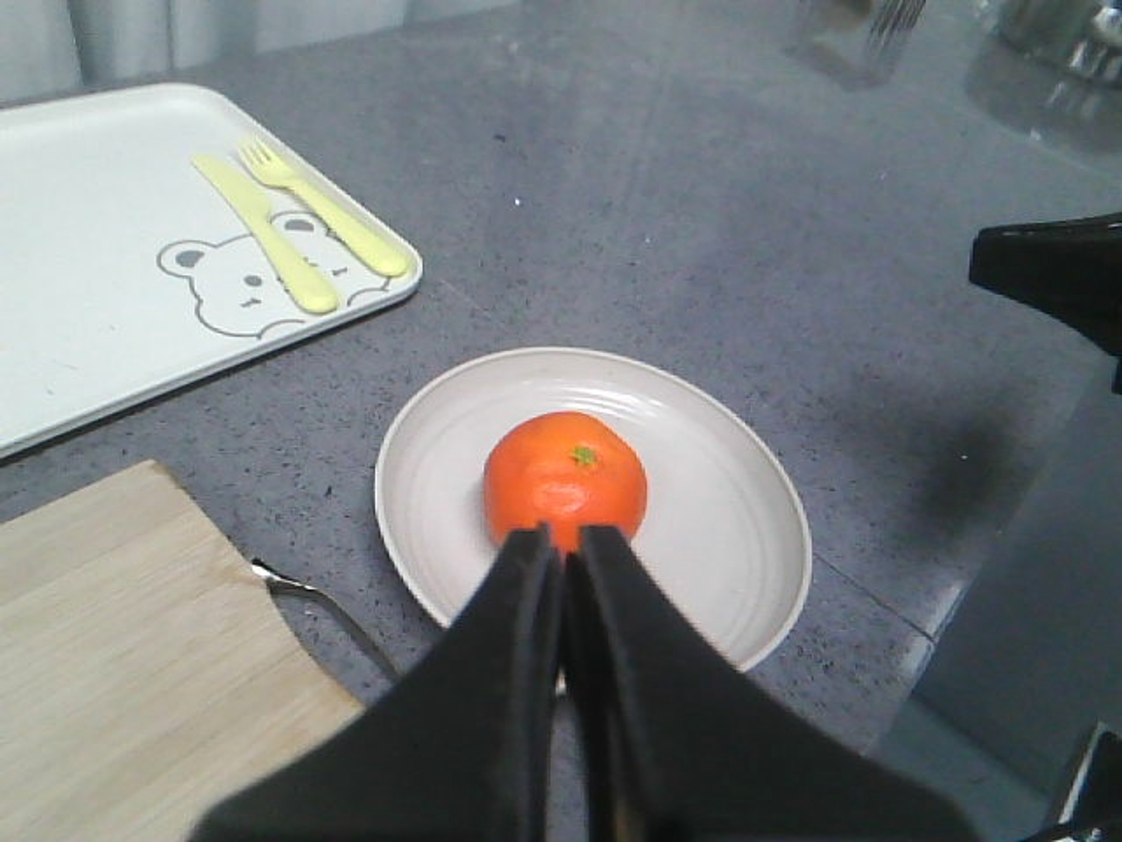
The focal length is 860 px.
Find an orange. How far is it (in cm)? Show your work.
Pixel: (563, 469)
Endpoints: (484, 481), (646, 481)
Size in the image = 646 - 484 = 162 px
Real size: about 6.9 cm
Depth = focal length * real size / size in the image = 860 * 6.9 / 162 = 36.6 cm
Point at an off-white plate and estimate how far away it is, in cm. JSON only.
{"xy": [723, 542], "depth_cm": 41.1}
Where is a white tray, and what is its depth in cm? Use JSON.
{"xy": [130, 267], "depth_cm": 47.0}
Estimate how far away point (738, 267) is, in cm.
60.7
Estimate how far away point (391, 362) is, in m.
0.465
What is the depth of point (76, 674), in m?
0.292
